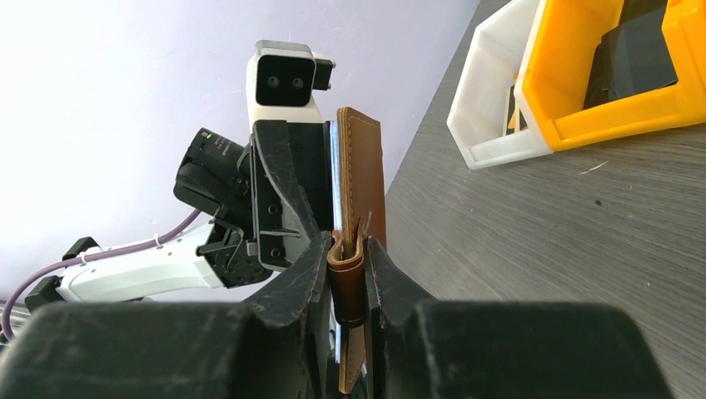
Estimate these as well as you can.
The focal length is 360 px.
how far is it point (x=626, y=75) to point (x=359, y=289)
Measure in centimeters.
31.7
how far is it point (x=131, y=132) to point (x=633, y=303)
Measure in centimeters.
78.8
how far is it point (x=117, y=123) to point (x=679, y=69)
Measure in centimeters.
79.7
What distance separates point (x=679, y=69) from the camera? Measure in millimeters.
222
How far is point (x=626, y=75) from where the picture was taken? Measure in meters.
0.295
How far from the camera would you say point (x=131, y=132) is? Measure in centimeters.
68.5
